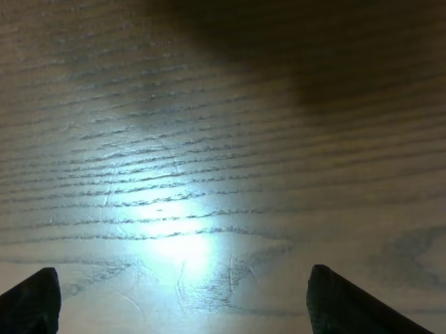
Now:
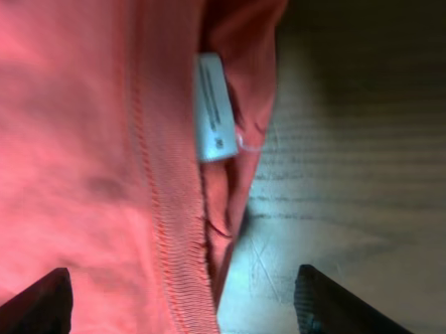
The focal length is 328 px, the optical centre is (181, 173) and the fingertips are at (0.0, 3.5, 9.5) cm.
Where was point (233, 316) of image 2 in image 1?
[168, 330]
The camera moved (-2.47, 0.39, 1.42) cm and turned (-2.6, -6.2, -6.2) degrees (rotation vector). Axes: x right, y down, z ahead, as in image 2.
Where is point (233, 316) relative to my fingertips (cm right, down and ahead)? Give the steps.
Match in image 1: (168, 330)
Lens distortion: small
Without the rotation = (168, 330) rotated by (2.6, 6.2, 6.2) degrees = (188, 312)
Shift in x = 188 - 233 = -45 px
Pixels from centre = 188 - 181 = 7 px
Depth = (focal length · move right - pixels from centre · move ahead) / shift = (328 · (-2.47) - 7 · 1.42) / (-45) = (-810.16 - 9.94) / (-45) = -820.1 / (-45) = 18.2 cm
Right of the camera = (x - centre x) · depth / focal length = (233 - 181) · 18.2 / 328 = 2.9 cm
Down from the camera = (y - centre y) · depth / focal length = (316 - 173) · 18.2 / 328 = 7.9 cm
Offset = (right, down, depth) - fingertips = (2.9, 7.9, 18.2) - (0.0, 3.5, 9.5) = (2.9, 4.4, 8.7) cm
Between the fingers? no
